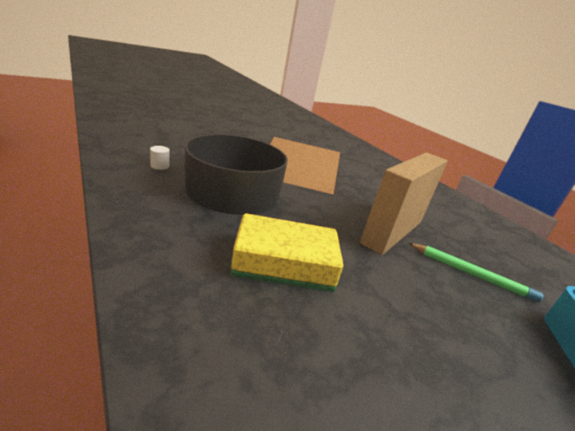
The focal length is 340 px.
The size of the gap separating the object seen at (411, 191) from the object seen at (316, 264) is 1.9 inches.
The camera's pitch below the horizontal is 29°.
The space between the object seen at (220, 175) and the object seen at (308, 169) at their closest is 0.4 inches.
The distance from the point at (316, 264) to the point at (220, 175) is 5.7 inches.
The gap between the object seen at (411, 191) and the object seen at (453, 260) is 0.4 inches.
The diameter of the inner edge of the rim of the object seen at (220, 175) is 4.6 inches.
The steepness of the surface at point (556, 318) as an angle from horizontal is 90°.
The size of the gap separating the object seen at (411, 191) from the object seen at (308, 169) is 3.5 inches.
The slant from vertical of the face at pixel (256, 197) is 4°.
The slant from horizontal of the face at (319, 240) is 0°.
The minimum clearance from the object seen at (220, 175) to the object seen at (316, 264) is 1.8 inches.
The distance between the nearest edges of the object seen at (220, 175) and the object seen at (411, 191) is 4.3 inches.
